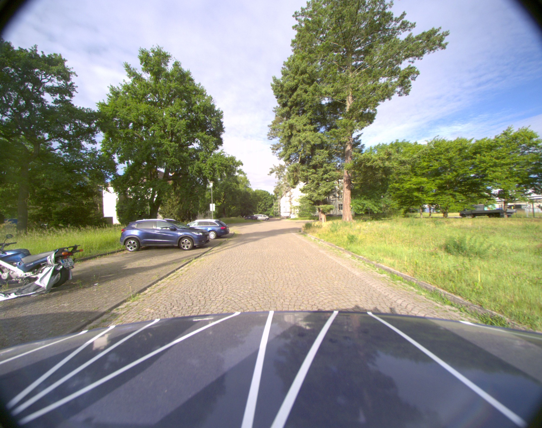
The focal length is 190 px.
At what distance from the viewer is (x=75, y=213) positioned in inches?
973

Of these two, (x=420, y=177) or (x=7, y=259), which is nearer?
(x=7, y=259)

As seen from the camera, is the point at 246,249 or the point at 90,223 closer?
the point at 246,249

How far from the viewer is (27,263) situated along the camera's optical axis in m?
4.35

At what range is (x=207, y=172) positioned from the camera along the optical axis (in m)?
28.3

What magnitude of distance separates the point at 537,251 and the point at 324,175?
17.1 m

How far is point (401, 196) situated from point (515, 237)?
2361cm

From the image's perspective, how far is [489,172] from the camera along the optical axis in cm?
2006

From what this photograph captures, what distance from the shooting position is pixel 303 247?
9.82 m

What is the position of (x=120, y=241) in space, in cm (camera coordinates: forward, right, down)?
(924, -737, 121)

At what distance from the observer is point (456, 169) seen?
22.8 meters

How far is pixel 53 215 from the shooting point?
25.1 metres

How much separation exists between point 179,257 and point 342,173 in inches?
854

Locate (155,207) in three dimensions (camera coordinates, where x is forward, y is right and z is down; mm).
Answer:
(29132, -17778, -1339)

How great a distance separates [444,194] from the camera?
84.6ft

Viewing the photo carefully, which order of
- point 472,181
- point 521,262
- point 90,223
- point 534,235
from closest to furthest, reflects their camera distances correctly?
point 521,262
point 534,235
point 472,181
point 90,223

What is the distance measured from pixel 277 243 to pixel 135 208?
24.9m

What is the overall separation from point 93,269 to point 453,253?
11766mm

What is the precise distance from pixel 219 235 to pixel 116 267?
23.8 ft

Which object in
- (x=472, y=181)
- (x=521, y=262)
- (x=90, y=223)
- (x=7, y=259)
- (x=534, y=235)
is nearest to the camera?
(x=7, y=259)

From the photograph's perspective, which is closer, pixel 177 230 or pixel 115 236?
pixel 177 230

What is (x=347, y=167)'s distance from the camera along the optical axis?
59.6 feet

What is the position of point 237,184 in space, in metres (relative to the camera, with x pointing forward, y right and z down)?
(63.55, -11.50, -10.50)
